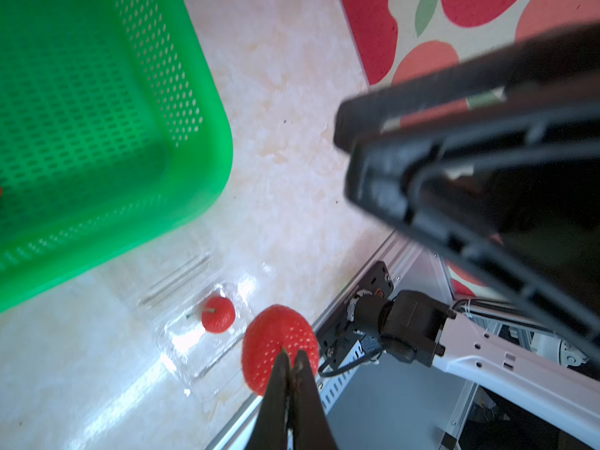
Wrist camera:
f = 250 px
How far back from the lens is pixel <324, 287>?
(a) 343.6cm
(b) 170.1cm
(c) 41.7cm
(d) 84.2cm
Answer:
c
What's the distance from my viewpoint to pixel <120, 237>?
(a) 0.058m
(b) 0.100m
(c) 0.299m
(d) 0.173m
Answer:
d
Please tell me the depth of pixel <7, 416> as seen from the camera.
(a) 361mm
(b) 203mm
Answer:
b
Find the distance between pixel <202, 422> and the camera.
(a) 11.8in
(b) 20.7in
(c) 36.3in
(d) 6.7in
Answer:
a
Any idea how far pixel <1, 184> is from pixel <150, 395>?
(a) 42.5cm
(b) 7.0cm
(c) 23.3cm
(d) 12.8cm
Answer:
c
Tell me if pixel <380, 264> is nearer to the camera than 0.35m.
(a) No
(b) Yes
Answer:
a
